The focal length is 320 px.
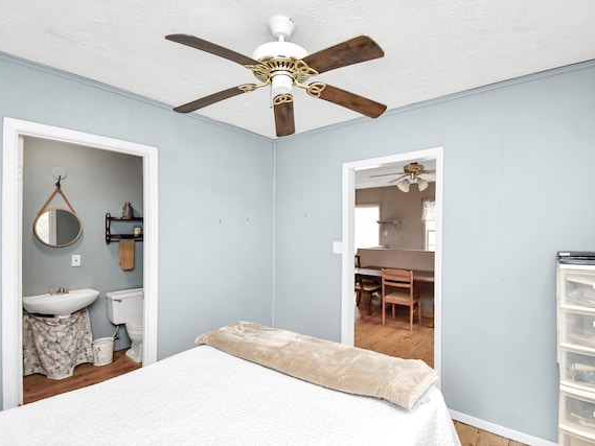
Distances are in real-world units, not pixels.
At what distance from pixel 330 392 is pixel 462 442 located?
4.15ft

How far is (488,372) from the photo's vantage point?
2.22 m

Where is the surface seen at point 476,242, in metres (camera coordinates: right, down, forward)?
(1.32, 0.15, 2.30)

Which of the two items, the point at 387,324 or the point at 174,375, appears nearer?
the point at 174,375

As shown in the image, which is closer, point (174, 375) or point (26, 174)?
point (174, 375)

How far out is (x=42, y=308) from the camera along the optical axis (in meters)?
2.91

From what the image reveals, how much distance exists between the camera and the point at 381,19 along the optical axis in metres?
1.54

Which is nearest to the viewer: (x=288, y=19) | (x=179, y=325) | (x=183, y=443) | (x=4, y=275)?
(x=183, y=443)

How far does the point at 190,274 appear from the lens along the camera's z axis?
2.90 metres

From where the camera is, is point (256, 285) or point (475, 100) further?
point (256, 285)

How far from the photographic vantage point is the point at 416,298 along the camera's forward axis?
4.47m

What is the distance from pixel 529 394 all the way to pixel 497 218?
1185mm

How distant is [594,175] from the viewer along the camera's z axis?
188cm

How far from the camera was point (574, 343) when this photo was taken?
1678 mm

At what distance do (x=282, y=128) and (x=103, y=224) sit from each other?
2.70 metres

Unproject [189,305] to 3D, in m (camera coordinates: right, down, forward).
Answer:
(-0.95, 0.73, 2.89)

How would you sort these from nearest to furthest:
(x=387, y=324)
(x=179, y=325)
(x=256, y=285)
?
(x=179, y=325) → (x=256, y=285) → (x=387, y=324)

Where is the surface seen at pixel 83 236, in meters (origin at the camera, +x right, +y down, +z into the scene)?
(-2.22, 0.14, 3.42)

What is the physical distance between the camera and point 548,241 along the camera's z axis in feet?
6.61

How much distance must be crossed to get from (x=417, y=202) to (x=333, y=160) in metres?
4.47

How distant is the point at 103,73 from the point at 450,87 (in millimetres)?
2400

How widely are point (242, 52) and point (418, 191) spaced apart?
19.4ft

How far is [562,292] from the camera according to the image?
1.71 m
